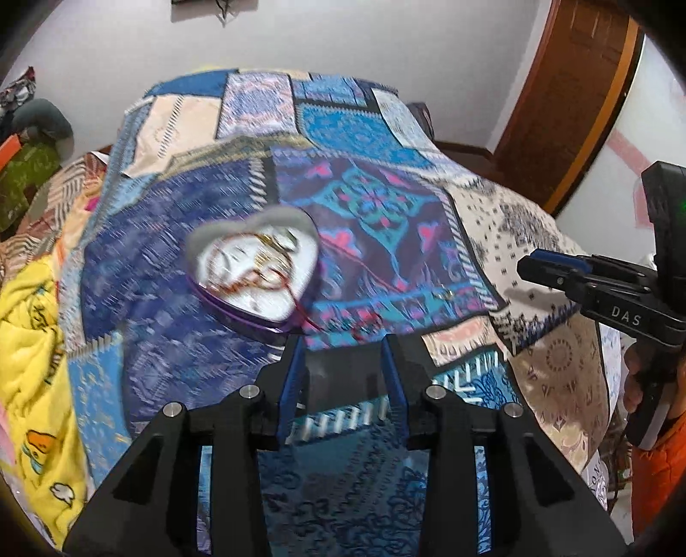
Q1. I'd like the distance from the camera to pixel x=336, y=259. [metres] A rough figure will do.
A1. 0.22

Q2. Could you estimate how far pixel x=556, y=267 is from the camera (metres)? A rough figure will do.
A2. 0.14

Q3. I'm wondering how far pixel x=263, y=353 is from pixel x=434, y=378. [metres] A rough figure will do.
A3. 0.12

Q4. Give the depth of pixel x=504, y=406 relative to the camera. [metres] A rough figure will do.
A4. 0.06

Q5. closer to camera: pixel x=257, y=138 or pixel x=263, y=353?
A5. pixel x=263, y=353

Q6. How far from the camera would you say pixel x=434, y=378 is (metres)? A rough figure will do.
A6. 0.17

